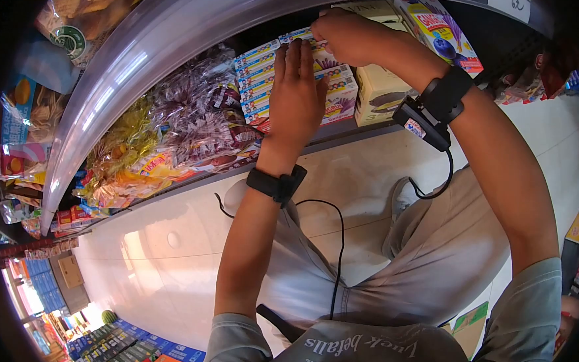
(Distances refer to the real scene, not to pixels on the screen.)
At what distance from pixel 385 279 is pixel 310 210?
0.383 meters

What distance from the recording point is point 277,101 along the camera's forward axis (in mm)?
253

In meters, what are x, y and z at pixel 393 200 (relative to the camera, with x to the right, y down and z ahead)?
(0.323, 0.060, 0.574)

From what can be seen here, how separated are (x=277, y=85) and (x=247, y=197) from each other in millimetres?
154

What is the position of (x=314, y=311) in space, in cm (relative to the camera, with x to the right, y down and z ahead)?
(4.3, 23.6, 31.0)

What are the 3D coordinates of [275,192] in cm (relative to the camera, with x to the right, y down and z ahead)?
(-1.7, 1.3, 24.9)

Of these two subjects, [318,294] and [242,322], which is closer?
[242,322]

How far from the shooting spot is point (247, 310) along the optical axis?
234 mm

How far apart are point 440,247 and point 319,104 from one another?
257mm

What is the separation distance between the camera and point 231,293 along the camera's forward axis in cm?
23.7

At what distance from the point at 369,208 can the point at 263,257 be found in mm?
441

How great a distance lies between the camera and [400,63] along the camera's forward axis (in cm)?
13.6

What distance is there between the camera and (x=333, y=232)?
0.627m

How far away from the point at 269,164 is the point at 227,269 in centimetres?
15.0

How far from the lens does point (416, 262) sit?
240 mm

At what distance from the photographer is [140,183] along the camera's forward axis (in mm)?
467

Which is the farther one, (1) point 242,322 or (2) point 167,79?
(2) point 167,79

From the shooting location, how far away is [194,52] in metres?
0.106

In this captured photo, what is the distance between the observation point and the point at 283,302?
1.091 feet

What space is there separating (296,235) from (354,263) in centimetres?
33.1
